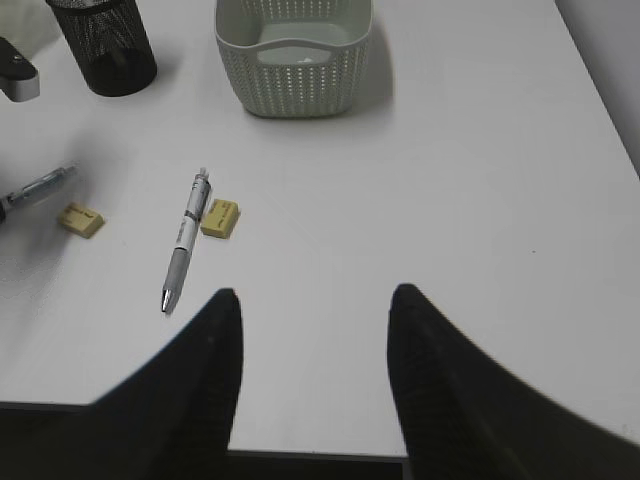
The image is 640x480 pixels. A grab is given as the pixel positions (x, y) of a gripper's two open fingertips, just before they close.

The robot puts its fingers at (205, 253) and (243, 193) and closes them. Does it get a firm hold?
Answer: Yes

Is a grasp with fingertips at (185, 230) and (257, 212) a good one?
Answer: No

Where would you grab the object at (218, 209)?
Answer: [[217, 258], [224, 188]]

